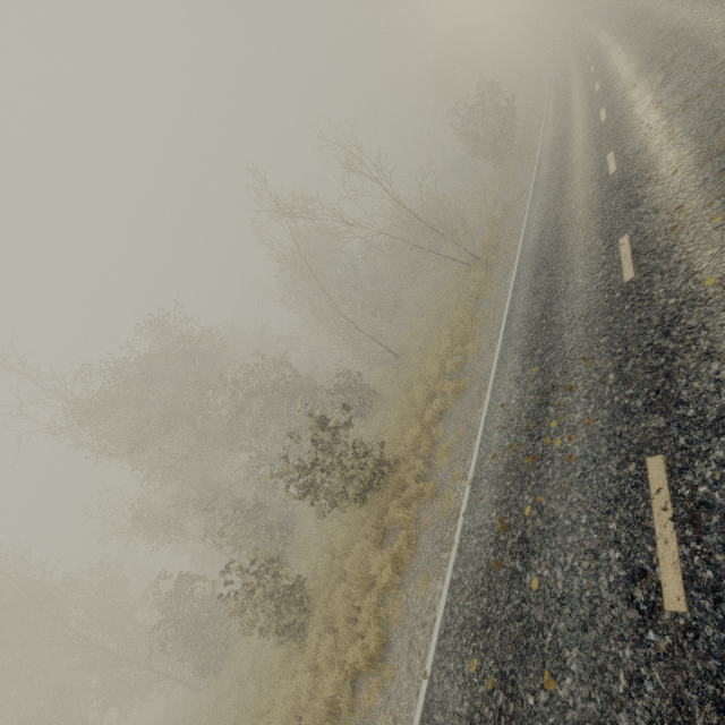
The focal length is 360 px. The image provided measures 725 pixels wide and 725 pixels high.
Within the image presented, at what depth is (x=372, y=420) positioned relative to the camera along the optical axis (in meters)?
18.2

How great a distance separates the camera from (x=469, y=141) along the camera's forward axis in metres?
29.0

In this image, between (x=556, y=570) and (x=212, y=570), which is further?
(x=212, y=570)

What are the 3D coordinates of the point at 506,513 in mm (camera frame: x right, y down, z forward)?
(2219, 2324, 5570)

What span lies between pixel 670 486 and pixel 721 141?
6242mm

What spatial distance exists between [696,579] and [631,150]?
10007 mm

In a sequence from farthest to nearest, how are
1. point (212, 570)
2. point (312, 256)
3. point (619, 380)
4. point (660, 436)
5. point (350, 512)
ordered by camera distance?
1. point (212, 570)
2. point (312, 256)
3. point (350, 512)
4. point (619, 380)
5. point (660, 436)

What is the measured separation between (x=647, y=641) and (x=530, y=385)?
4.49 metres

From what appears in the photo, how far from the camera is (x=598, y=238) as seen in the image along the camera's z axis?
7.87 meters

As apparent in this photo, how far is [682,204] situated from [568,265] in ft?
8.48

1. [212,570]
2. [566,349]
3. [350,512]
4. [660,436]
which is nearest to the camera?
[660,436]

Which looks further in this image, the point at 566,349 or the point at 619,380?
the point at 566,349

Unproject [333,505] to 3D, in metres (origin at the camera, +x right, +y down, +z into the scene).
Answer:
(-0.81, 4.01, 10.16)

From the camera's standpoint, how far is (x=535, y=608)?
4.18 metres

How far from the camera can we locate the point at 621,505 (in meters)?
3.94

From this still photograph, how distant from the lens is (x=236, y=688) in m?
13.1

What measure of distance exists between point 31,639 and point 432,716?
27.3 meters

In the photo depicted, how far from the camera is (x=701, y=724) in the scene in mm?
2510

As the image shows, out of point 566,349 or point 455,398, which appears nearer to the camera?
point 566,349

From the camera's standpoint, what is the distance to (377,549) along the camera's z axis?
29.2 ft

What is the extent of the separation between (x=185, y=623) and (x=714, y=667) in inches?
779

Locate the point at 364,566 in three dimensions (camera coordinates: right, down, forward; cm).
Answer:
(4, 501, 888)

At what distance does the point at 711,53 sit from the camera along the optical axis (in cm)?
820
